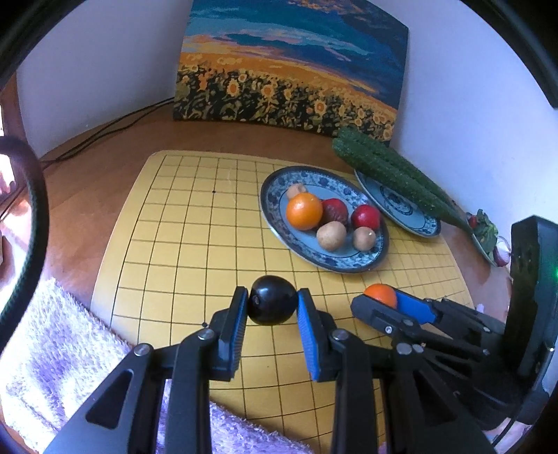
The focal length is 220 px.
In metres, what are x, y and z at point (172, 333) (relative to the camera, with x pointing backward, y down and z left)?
(-0.120, 0.063, 0.064)

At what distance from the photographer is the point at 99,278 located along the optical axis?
0.125m

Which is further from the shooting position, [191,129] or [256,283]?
[191,129]

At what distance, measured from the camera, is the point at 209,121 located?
12.74 inches

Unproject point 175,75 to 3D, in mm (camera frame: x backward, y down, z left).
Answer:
(-296, -314, 183)

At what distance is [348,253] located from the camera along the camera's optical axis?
19.3cm

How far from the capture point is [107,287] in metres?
0.123

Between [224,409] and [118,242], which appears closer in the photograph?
[224,409]

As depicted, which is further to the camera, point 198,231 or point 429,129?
point 429,129

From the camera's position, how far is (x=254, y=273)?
164 millimetres

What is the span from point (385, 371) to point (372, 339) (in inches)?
4.07

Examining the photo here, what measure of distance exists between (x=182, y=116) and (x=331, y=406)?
1.396ft

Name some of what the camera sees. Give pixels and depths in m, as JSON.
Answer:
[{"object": "round glossy black fruit", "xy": [272, 304], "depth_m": 0.105}]

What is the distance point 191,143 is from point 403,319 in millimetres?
311

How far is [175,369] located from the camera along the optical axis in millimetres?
56

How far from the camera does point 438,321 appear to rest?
12.1cm

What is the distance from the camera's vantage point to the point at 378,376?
61 millimetres

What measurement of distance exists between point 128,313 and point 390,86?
0.595 m
